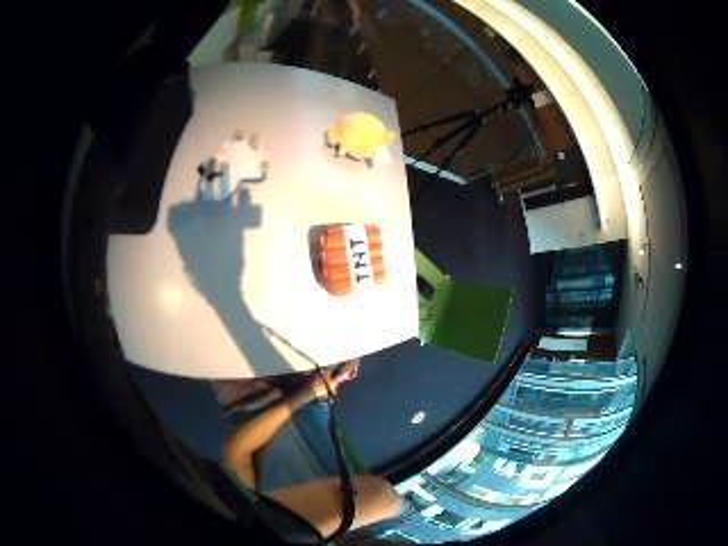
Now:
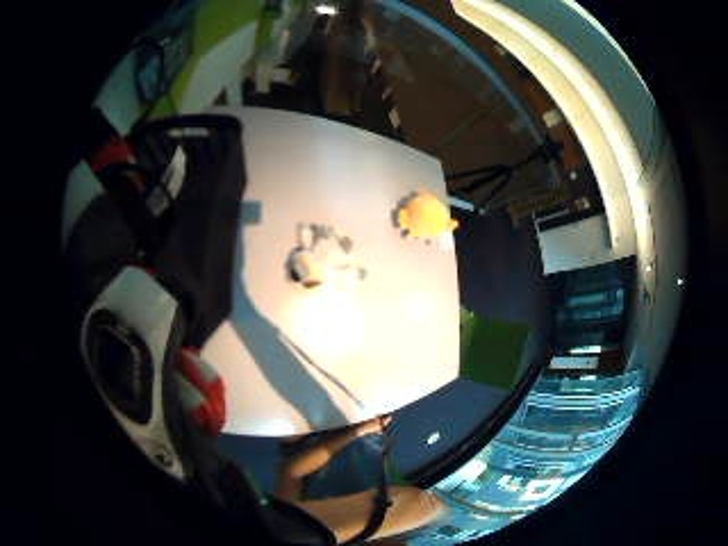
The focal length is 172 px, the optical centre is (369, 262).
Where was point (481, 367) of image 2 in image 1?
[456, 332]
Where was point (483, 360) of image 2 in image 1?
[459, 327]
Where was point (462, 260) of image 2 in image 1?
[442, 228]
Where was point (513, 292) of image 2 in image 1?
[498, 267]
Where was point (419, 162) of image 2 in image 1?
[367, 96]
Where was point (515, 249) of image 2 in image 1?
[501, 224]
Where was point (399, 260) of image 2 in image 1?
[323, 174]
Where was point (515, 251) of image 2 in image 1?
[501, 226]
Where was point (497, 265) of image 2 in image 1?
[481, 237]
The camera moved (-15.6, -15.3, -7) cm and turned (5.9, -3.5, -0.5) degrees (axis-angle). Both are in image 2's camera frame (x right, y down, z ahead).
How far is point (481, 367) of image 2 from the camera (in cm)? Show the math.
Same point in image 1: (456, 332)
Lens distortion: too large to triangulate
Depth by eye ≈ 78.5 cm
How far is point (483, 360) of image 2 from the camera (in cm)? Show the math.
Same point in image 1: (459, 327)
Lens distortion: too large to triangulate
Depth by eye ≈ 80.1 cm
